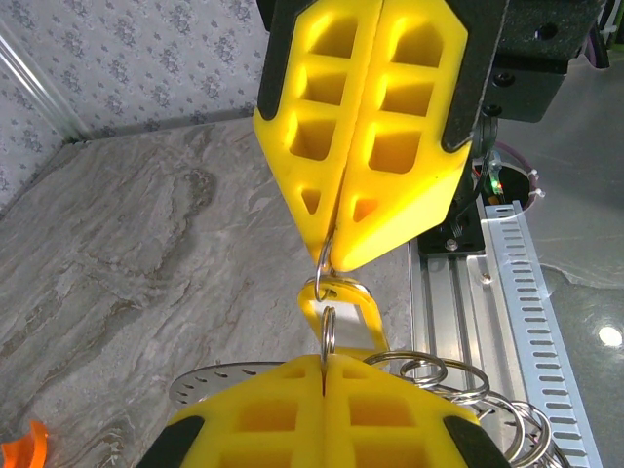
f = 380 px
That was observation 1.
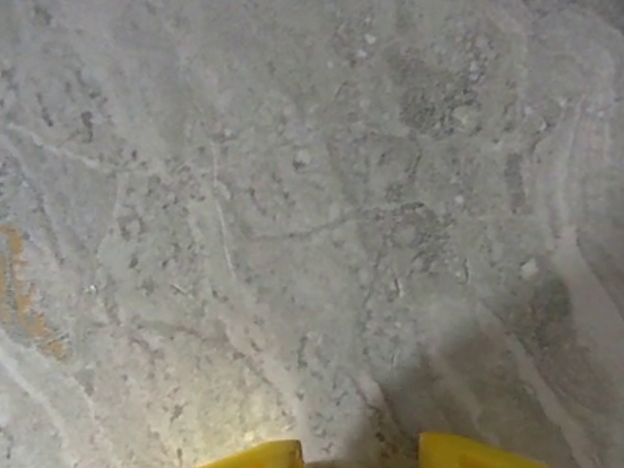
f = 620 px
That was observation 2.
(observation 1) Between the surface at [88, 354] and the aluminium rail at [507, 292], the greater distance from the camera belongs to the surface at [88, 354].
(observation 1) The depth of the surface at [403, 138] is 9 centimetres.
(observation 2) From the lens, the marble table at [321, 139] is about 9 centimetres away.
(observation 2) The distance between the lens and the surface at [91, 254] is 10 centimetres.
